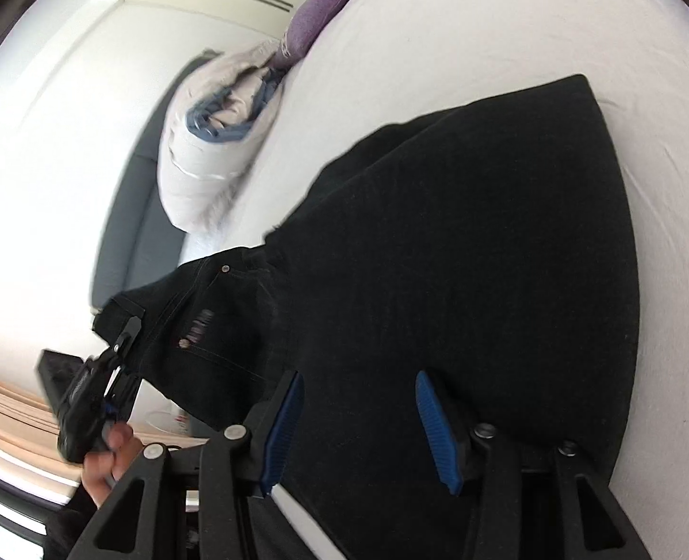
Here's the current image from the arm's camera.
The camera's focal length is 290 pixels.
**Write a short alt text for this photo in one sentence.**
A black garment lies across a white sheet while a hand-held gripper pinches one end of it.

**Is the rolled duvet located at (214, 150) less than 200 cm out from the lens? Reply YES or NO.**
YES

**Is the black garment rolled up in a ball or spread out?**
It is mostly spread out, with one end pinched by a gripper.

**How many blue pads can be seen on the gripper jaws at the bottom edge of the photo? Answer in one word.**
Two

